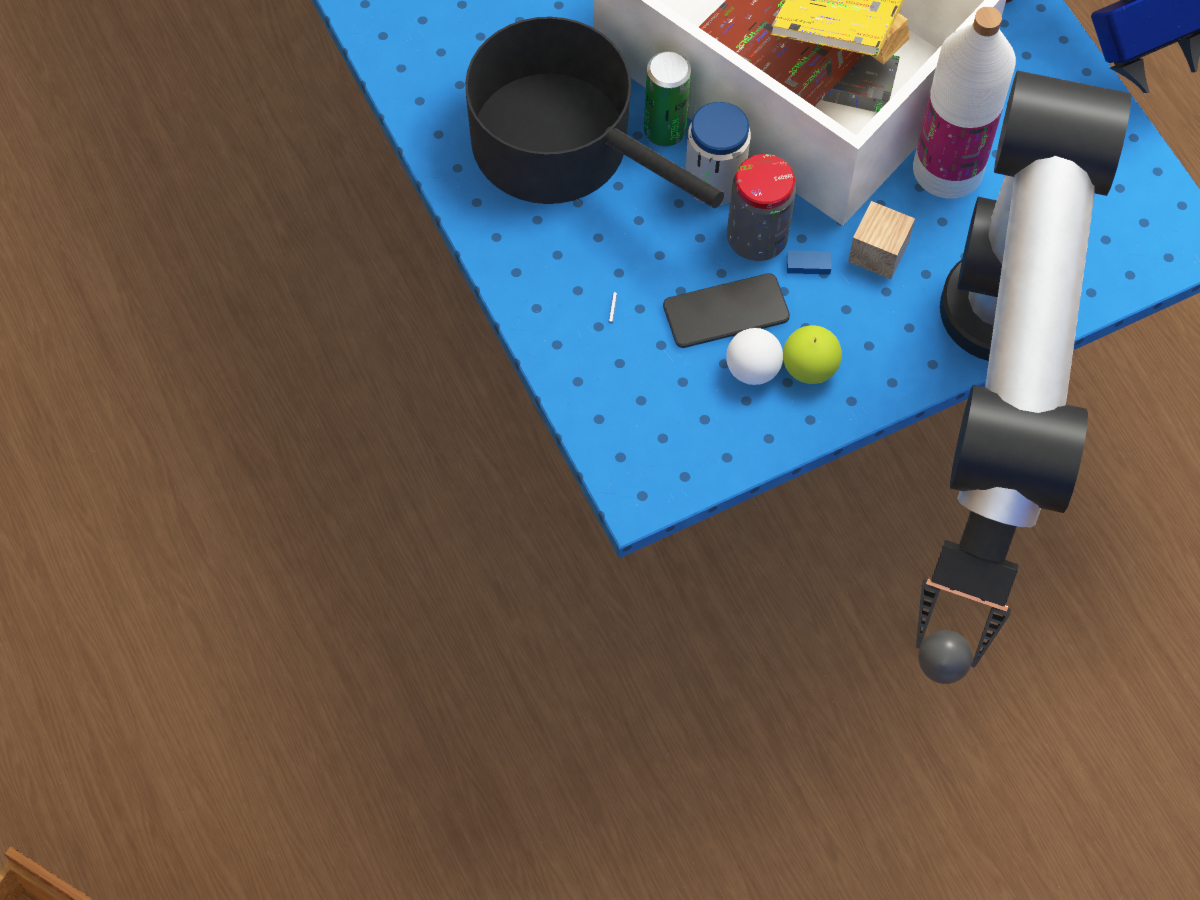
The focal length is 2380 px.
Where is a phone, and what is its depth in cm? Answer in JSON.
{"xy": [725, 310], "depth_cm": 285.5}
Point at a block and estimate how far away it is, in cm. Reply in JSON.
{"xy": [808, 262], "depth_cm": 288.1}
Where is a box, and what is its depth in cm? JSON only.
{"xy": [866, 84], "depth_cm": 297.4}
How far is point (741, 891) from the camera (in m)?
3.20
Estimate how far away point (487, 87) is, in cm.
296.8
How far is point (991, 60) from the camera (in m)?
2.71
